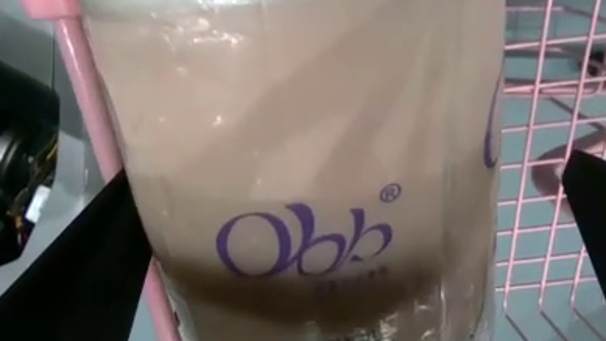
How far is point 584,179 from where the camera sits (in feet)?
0.366

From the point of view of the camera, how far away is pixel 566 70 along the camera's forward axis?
0.945 ft

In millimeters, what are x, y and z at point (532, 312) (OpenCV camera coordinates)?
(161, 100, 354)

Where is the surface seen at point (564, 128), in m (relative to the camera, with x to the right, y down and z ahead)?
(0.156, -0.025, 0.302)

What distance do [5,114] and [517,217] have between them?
2.003ft

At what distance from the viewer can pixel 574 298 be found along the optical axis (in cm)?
35.6

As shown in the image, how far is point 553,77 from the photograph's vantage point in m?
0.288

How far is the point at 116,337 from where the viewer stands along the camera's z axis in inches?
3.88

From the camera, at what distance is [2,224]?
84.7 centimetres

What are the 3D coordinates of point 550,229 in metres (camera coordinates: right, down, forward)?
(0.161, 0.039, 0.328)

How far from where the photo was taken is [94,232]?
0.322 feet

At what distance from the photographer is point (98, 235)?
0.098 m

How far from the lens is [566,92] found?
286 mm
